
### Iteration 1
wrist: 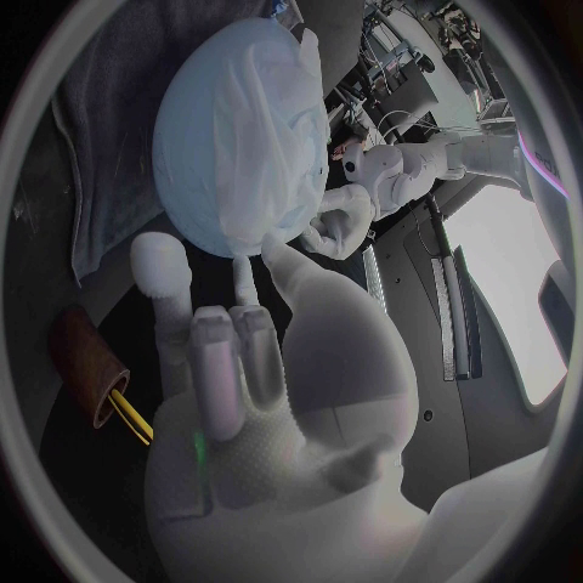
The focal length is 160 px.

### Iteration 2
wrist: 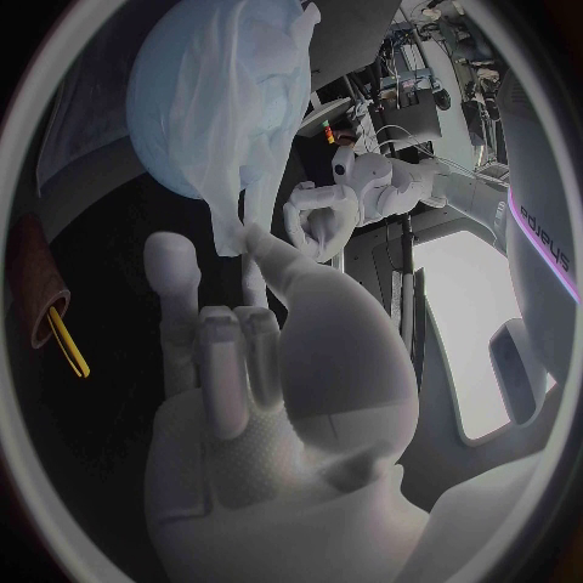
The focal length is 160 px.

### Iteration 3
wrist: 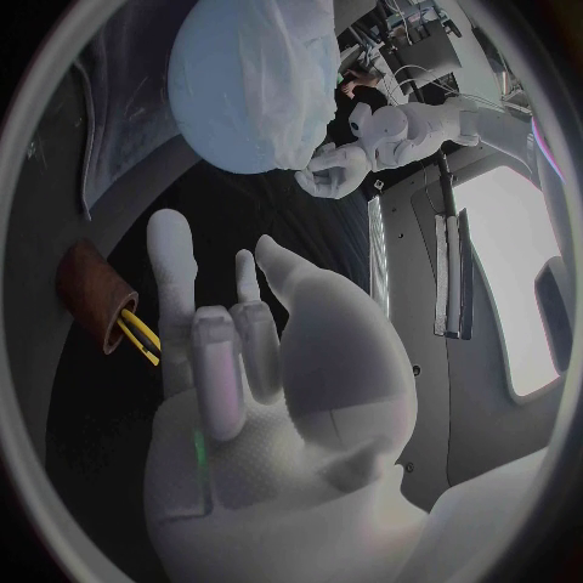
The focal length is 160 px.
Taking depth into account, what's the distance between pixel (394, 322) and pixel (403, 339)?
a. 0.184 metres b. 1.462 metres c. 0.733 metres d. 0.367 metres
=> a.
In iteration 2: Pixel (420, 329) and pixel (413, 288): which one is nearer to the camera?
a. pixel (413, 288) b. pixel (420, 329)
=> b.
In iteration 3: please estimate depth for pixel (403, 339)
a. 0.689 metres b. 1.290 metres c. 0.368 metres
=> b.
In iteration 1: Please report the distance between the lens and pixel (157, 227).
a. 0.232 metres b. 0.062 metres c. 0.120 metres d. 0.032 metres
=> a.
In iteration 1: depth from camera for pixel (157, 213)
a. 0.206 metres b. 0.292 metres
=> a.
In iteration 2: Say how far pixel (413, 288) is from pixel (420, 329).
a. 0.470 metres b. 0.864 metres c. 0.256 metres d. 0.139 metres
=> d.
